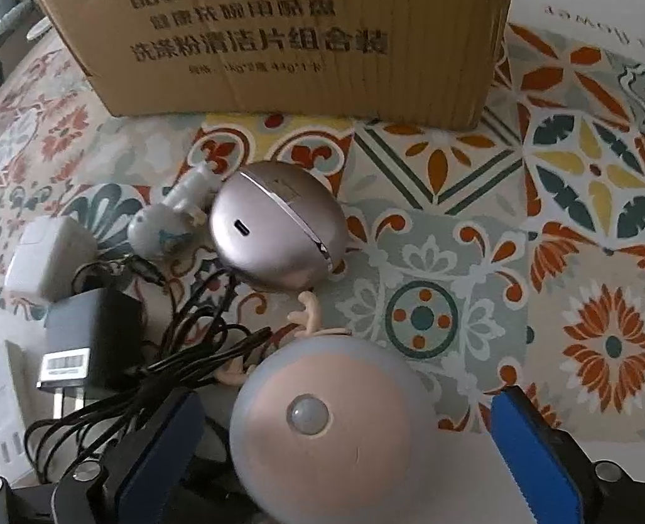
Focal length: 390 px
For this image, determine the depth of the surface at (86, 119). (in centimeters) 24.7 centimeters from the camera.
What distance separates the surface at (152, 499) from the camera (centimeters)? 7.2 centimeters, roughly.
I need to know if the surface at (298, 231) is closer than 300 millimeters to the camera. yes
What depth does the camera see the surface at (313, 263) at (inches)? Estimated at 5.7 inches.
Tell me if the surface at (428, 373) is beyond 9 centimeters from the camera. yes
